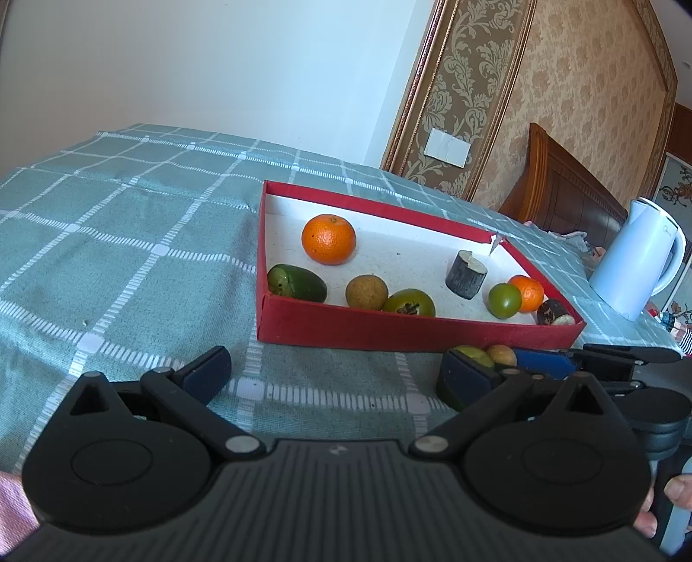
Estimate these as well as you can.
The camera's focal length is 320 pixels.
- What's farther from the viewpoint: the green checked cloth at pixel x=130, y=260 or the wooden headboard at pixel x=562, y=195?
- the wooden headboard
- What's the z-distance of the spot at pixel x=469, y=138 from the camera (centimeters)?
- 93.4cm
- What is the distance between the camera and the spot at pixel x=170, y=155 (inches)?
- 15.9in
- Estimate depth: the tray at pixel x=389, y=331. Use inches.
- 7.2in
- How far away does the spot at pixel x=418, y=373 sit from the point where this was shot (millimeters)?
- 188mm
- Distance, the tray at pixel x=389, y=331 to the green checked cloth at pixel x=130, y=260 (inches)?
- 7.2in
